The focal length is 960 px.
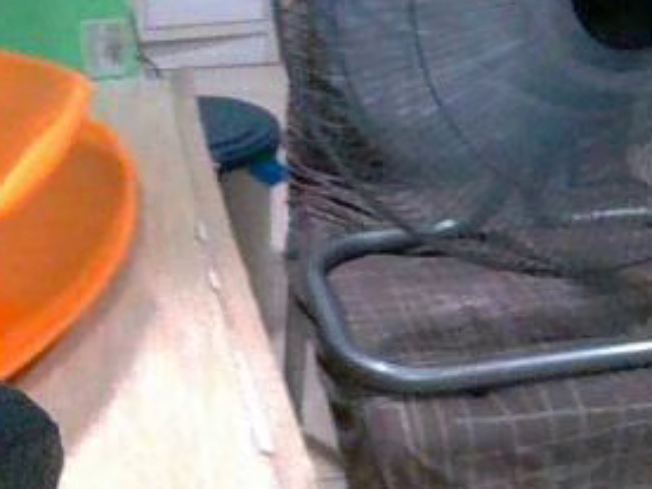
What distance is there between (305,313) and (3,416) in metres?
0.708

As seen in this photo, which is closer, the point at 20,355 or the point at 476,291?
the point at 20,355

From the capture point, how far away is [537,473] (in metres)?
0.688

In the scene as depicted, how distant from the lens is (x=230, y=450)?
247mm

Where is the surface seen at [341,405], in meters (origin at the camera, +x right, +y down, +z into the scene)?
(0.011, 0.124, 0.726)

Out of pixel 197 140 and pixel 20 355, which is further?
pixel 197 140

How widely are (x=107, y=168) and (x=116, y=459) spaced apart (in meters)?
0.150

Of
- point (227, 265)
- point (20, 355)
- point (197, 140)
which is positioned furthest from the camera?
point (197, 140)

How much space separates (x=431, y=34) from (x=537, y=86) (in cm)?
7.7

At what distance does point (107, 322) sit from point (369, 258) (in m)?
0.549

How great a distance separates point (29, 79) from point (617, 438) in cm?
51.5

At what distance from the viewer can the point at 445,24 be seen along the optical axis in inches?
24.75

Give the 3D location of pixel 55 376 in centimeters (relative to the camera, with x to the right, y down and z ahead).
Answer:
(-7.9, 3.9, 27.5)

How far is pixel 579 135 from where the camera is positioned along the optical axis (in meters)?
0.668

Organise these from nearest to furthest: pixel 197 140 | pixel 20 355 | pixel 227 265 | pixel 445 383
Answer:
pixel 20 355 < pixel 227 265 < pixel 197 140 < pixel 445 383

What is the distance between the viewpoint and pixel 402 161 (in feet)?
2.350

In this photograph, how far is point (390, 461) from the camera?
2.240 ft

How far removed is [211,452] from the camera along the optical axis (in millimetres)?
246

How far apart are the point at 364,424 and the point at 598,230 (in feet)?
0.778

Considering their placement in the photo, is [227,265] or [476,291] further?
[476,291]

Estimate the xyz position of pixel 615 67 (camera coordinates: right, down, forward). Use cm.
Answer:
(17.9, -10.8, 61.4)

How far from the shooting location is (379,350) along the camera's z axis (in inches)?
28.57

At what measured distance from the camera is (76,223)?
341 mm
